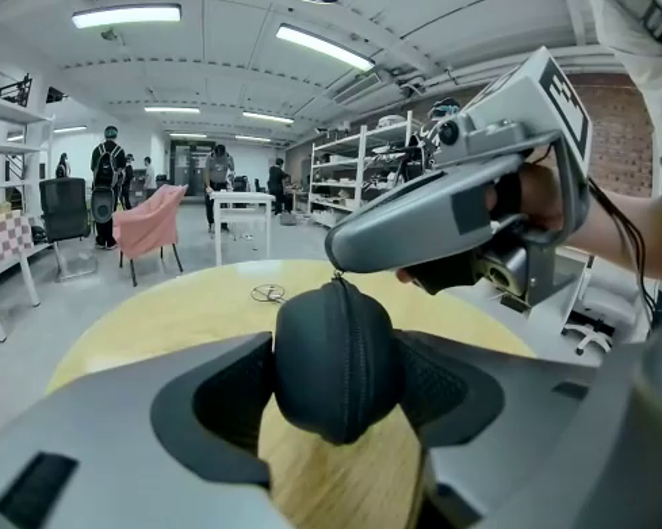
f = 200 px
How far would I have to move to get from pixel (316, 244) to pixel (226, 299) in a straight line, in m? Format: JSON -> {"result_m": 3.04}
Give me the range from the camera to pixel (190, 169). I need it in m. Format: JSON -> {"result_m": 4.99}
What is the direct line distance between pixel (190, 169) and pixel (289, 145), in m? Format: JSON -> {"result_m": 3.11}
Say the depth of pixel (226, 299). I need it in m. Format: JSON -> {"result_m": 0.31}
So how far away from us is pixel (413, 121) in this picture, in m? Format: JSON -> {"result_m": 2.08}
